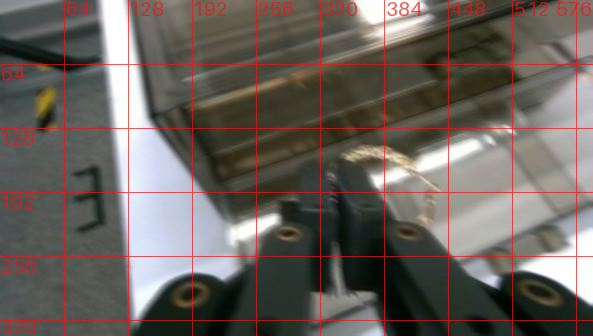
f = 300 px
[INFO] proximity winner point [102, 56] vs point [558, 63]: point [558, 63]
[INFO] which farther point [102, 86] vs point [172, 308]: point [102, 86]
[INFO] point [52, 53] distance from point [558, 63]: 1324 millimeters
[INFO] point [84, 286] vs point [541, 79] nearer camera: point [541, 79]
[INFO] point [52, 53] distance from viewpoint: 1014 millimeters
